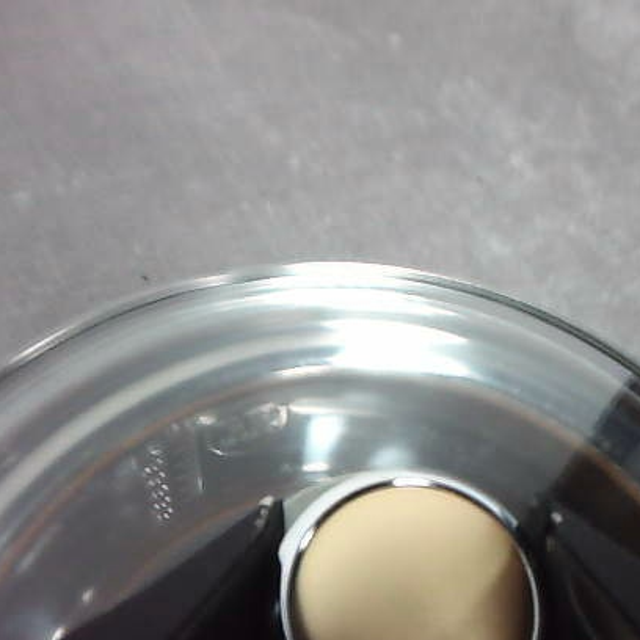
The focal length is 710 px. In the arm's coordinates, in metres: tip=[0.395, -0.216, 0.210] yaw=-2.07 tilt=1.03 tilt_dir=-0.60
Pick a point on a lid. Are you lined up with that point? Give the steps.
Lid: at (135, 432)
Where the gripper would land, going straight down: (406, 521)
Error right in the image ≈ -0.064 m
Error up in the image ≈ 0.042 m
Image right, in the arm's axes = (cos(yaw), sin(yaw)) = (cos(-2.07), sin(-2.07)) = (-0.479, -0.878)
Image up, in the arm's axes = (-sin(yaw), cos(yaw)) = (0.878, -0.479)
Move = error right * image right + error up * image up = -0.064 * (-0.479, -0.878) + 0.042 * (0.878, -0.479) = (0.068, 0.036) m
Goal = tip + move = (0.395, -0.216) + (0.068, 0.036) = (0.463, -0.180) m
Length of the move = sqrt(0.068^2 + 0.036^2) = 0.077 m
Lined up (within 0.02 m)? 0.077 >= 0.02, so no
